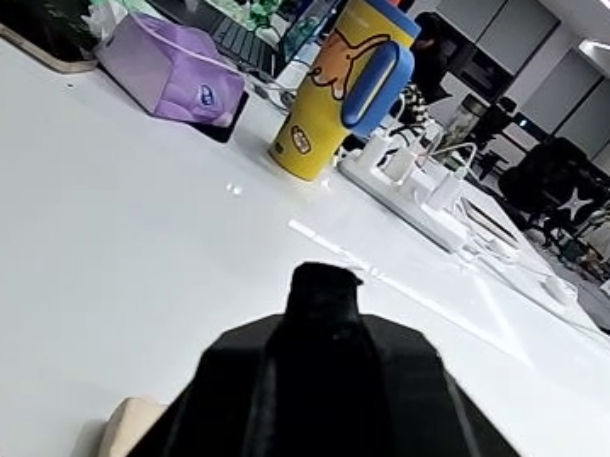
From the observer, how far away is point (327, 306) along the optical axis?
7.9 centimetres

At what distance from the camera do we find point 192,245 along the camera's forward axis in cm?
37.0

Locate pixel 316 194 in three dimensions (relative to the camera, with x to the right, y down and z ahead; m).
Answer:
(0.015, -0.039, 0.629)

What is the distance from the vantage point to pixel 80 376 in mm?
223

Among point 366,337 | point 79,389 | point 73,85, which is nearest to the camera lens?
point 366,337

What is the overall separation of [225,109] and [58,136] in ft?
0.796

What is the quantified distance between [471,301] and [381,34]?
32.7 cm

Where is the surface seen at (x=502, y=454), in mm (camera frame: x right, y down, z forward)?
(24, 28, 60)

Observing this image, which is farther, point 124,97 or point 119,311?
point 124,97

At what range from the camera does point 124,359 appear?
0.806 ft

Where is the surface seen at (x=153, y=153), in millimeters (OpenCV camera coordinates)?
(-130, -63, 458)

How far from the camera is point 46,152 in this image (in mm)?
361

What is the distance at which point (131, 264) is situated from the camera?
1.027 ft

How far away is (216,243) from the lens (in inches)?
15.42

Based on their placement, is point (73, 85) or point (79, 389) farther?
point (73, 85)

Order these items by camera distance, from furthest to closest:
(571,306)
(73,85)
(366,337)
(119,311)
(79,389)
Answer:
(571,306)
(73,85)
(119,311)
(79,389)
(366,337)

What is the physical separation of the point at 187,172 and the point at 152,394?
266 mm

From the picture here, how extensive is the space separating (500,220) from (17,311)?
1.195 metres

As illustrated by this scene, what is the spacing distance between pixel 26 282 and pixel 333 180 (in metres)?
0.512

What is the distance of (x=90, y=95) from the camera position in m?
0.478

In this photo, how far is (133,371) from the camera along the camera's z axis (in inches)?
9.53

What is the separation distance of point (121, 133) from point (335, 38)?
0.266 metres

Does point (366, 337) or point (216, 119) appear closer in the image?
point (366, 337)
